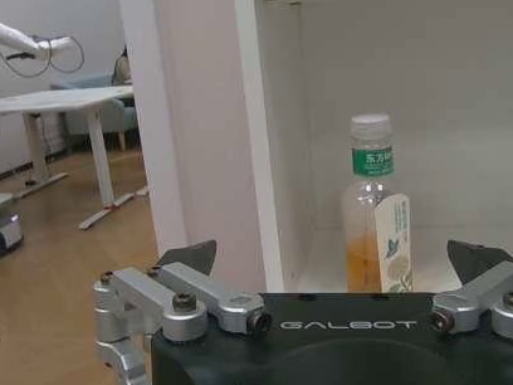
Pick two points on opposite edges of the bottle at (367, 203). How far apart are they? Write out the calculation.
Real span ≈ 6.6 cm
Endpoints: (343, 205), (408, 201)
Apparent span = √((408 - 343)² + (205 - 201)²) = 65 px
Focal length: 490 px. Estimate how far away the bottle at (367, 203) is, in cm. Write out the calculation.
Distance from the camera = focal length × real span / apparent span = 490 × 6.6 / 65 = 49.8 cm
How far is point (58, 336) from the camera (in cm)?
186.0
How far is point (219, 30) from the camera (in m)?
0.71
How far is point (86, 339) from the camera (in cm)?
181.9
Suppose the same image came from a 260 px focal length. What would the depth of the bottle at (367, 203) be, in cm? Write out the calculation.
Distance from the camera = focal length × real span / apparent span = 260 × 6.6 / 65 = 26.4 cm
